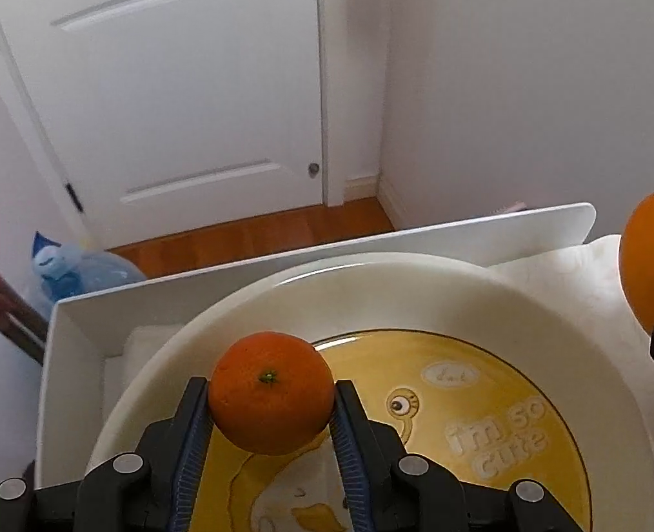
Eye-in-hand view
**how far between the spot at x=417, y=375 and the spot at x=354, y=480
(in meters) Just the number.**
0.07

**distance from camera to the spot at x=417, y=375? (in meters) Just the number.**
0.15

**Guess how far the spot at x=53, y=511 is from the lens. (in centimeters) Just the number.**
5

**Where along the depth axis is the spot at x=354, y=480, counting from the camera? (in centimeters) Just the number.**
8

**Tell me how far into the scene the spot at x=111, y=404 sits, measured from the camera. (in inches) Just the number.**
5

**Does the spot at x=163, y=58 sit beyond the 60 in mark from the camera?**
No.

